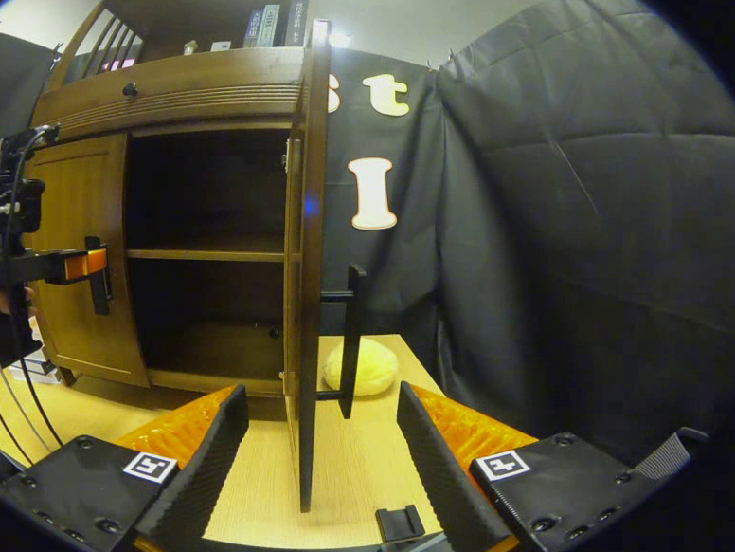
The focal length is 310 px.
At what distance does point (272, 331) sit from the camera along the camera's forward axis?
75.6cm

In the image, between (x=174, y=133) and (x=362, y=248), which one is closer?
(x=174, y=133)

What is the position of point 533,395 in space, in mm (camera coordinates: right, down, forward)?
(589, 466, 863)

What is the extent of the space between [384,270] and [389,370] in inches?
23.52

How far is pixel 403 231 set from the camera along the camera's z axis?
1196 mm

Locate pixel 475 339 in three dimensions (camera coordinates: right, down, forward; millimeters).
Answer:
(422, 276, 1106)

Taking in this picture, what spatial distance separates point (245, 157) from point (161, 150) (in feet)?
0.79

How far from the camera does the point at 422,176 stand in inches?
47.46

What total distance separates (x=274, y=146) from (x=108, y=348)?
0.55m

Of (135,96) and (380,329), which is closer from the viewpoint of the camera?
(135,96)

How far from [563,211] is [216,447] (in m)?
0.93

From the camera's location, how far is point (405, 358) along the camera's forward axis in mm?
883

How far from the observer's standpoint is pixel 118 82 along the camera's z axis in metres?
0.27

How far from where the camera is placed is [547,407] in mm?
806

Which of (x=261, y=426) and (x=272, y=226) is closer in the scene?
(x=261, y=426)

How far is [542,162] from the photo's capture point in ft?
2.44

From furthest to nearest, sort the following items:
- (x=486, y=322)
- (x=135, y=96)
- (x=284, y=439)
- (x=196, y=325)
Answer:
(x=486, y=322) → (x=196, y=325) → (x=284, y=439) → (x=135, y=96)

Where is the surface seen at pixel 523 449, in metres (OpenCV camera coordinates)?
(0.054, 0.064, 0.075)

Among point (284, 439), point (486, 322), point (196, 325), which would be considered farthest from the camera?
point (486, 322)

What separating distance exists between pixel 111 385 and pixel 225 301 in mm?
423

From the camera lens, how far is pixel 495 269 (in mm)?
1043

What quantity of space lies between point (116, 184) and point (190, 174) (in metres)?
0.34

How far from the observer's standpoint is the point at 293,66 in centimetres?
34.3
